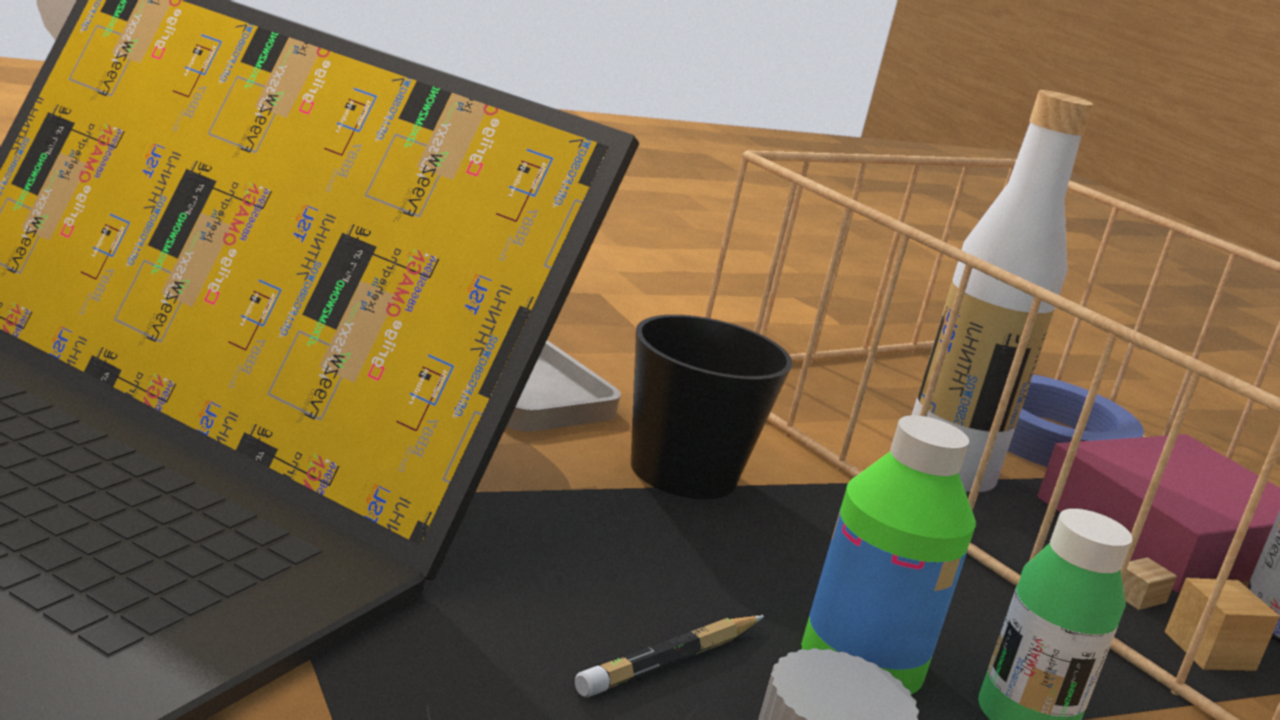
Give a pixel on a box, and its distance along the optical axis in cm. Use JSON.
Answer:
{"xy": [1180, 505], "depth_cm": 77.0}

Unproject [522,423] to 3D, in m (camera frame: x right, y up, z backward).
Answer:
(-0.065, -0.035, -0.770)

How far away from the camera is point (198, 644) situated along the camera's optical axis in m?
0.514

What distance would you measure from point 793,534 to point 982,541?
4.53 inches

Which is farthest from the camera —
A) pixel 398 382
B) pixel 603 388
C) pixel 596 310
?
pixel 596 310

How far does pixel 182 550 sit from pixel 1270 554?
0.541 meters

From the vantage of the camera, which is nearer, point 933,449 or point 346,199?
point 933,449

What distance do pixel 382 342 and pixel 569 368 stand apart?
234 millimetres

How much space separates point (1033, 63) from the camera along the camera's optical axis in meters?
4.848

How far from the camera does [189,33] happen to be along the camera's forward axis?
28.16 inches

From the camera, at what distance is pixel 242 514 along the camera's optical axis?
1.981 ft

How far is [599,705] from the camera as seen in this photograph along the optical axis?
0.551 metres

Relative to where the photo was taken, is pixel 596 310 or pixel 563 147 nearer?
pixel 563 147

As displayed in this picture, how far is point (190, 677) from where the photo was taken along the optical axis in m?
0.496

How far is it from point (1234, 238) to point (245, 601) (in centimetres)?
393.8

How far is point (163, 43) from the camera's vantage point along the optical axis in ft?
2.361

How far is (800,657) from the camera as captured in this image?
567mm

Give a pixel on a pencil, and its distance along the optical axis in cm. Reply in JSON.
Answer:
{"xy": [660, 655], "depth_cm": 57.7}

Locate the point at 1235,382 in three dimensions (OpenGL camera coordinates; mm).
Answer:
(264, -10, -617)
